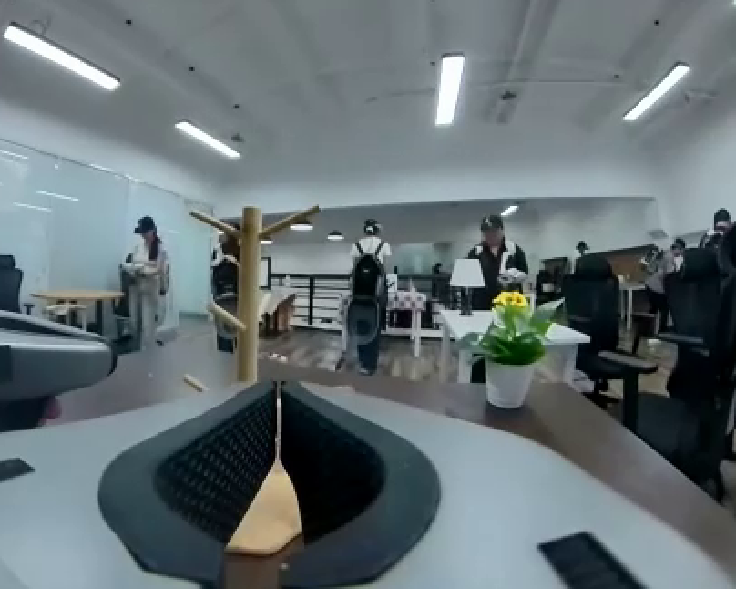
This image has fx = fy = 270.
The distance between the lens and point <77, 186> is 1.99 metres.
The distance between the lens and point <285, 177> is 4.49 metres.
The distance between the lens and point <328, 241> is 5.75 metres.
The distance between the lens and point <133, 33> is 1.41 metres.
